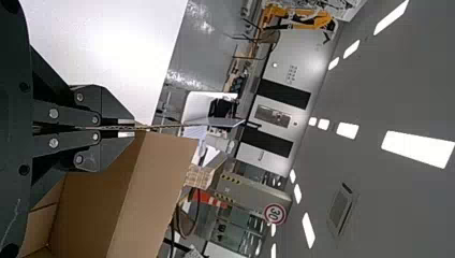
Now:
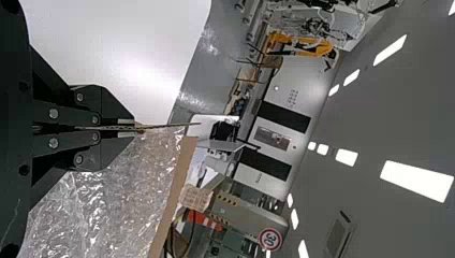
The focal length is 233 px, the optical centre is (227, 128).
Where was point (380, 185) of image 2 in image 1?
[381, 156]
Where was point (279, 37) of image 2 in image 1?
[275, 10]
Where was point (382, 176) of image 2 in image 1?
[383, 147]
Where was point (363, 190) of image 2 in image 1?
[364, 162]
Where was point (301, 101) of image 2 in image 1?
[300, 77]
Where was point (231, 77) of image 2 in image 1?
[227, 55]
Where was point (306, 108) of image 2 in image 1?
[306, 83]
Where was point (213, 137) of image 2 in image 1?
[211, 114]
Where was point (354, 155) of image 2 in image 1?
[355, 128]
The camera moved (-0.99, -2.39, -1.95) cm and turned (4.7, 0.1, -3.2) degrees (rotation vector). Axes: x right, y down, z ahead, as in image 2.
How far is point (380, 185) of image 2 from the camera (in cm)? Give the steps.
Same point in image 1: (381, 156)
Lens distortion: small
Corrected for the turn = (381, 156) rotated by (-4.7, -0.1, 3.2) degrees = (380, 184)
Parallax in y = 184 − 185 = -1 px, too small to triangulate
Estimated depth ≈ 328.2 cm
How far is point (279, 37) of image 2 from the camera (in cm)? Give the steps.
Same point in image 1: (275, 10)
Lens distortion: small
Corrected for the turn = (275, 10) rotated by (-4.7, -0.1, 3.2) degrees = (279, 36)
Parallax in y = 36 − 37 = -1 px, too small to triangulate
Estimated depth ≈ 608.2 cm
